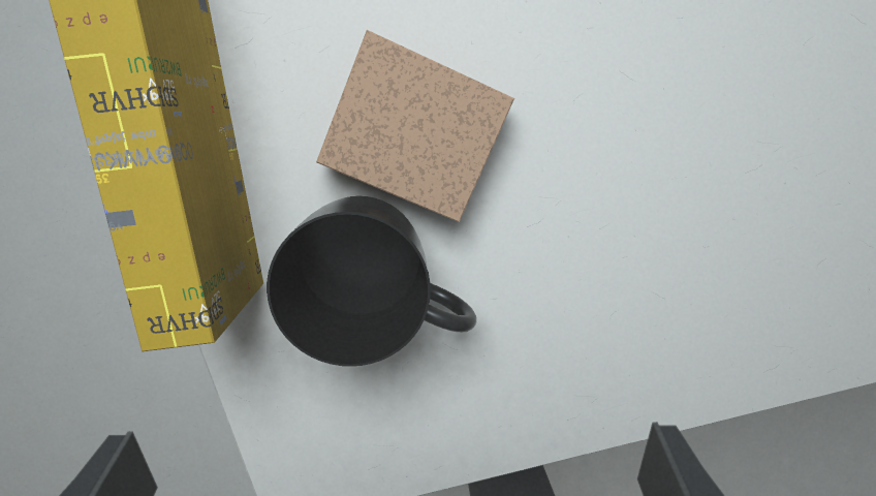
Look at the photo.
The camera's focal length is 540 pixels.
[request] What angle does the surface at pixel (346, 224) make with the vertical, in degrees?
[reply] 90
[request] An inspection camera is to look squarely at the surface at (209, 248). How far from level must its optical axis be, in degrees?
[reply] 0
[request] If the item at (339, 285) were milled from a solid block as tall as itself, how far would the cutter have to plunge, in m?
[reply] 0.070
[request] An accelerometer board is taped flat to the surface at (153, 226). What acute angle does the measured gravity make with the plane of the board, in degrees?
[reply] 90
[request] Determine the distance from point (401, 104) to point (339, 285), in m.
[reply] 0.126
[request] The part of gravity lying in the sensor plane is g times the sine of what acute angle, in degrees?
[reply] 14
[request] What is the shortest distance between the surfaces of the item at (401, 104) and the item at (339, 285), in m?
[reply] 0.008
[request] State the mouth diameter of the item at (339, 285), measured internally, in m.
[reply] 0.083
